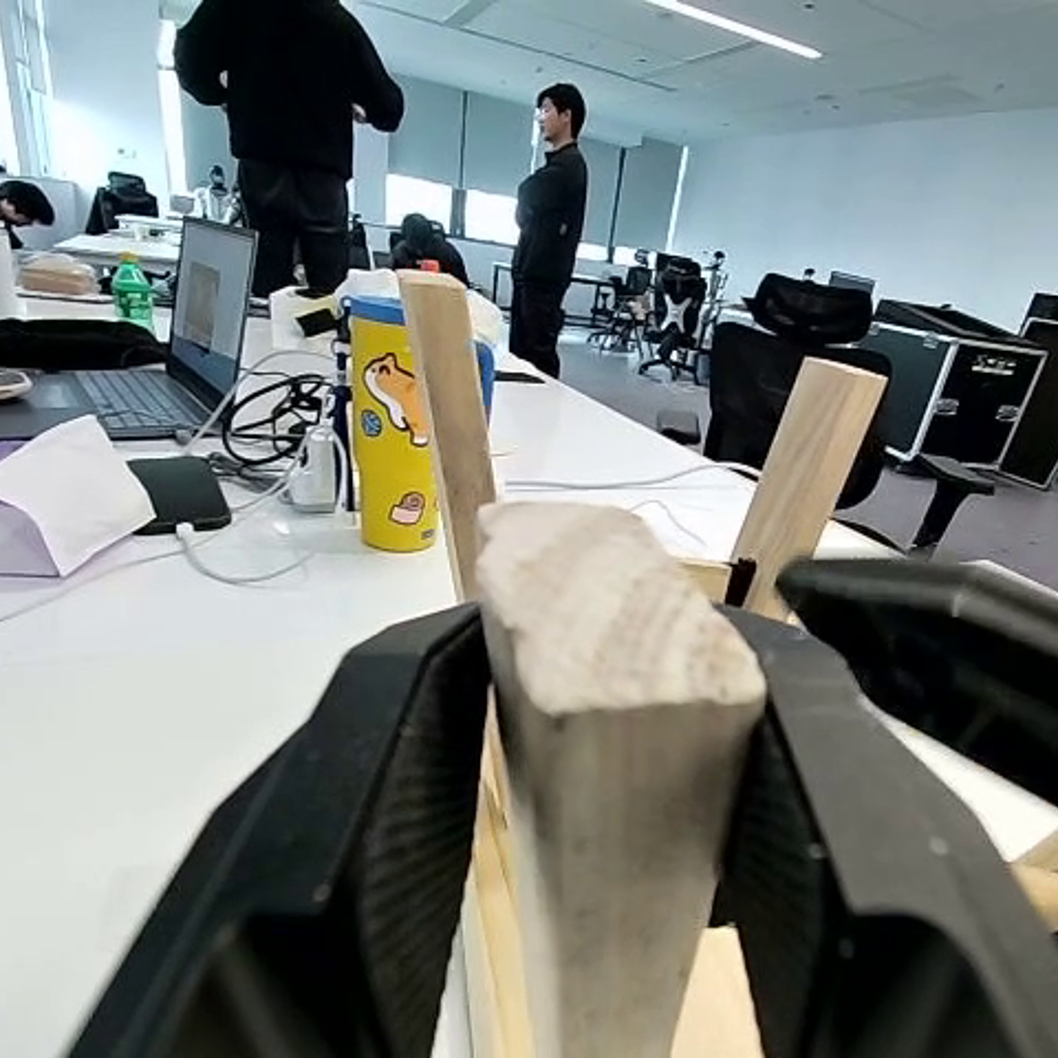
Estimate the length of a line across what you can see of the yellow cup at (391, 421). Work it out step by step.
Physical span ≈ 21.2 cm
Edges: (382, 298), (401, 551)
Span in the image = √((401 − 382)² + (551 − 298)²) = 254 px
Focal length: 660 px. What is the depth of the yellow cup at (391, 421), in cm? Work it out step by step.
Depth = focal length × physical span ÷ span in the image = 660 × 21.2 ÷ 254 = 55.1 cm
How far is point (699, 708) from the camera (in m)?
0.066
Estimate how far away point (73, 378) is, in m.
0.949
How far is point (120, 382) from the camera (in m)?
0.954
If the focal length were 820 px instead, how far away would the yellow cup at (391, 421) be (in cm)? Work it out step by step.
Depth = focal length × physical span ÷ span in the image = 820 × 21.2 ÷ 254 = 68.4 cm
